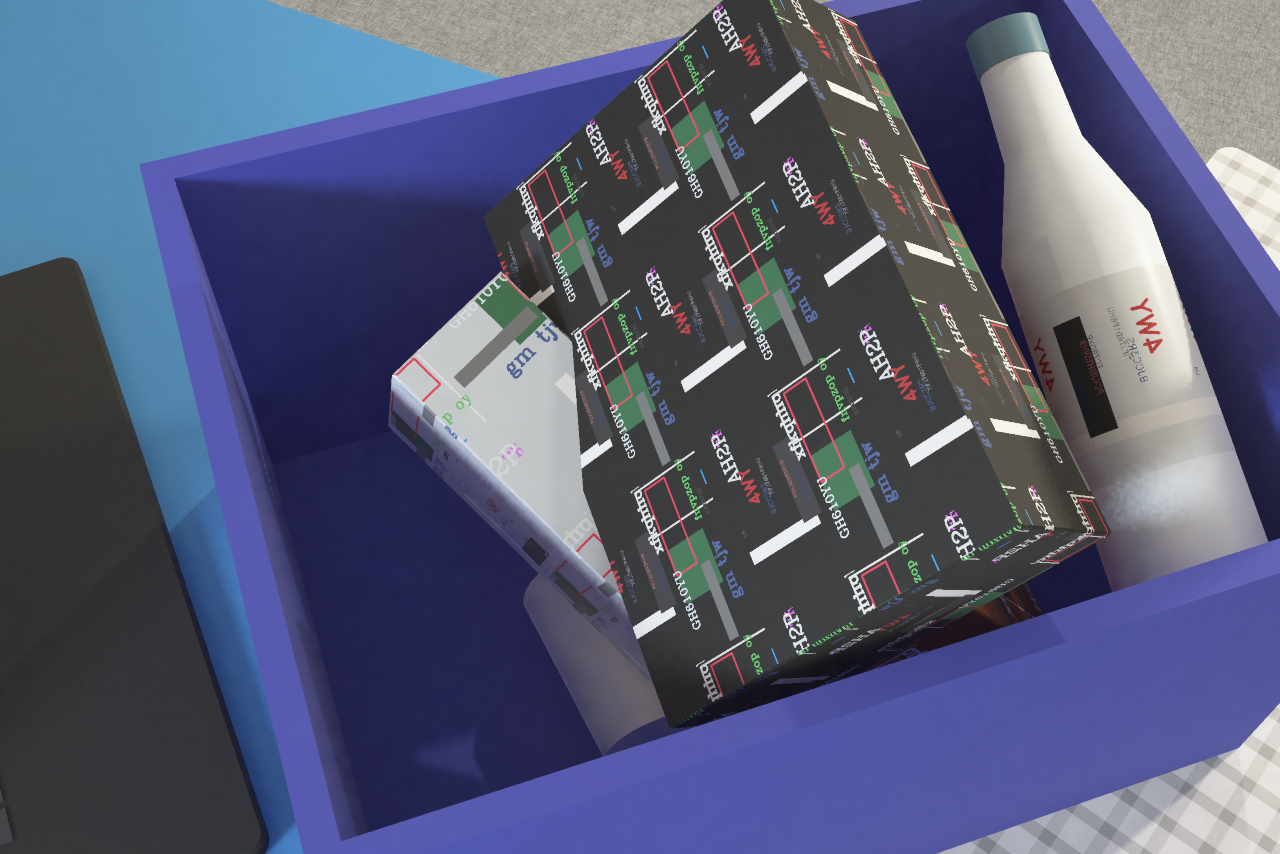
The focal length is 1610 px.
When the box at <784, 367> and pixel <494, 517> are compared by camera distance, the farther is pixel <494, 517>.
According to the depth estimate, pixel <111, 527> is 0.780 m from the camera.
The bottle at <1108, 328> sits 0.603 m from the camera.
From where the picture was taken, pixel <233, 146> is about 0.636 m away.
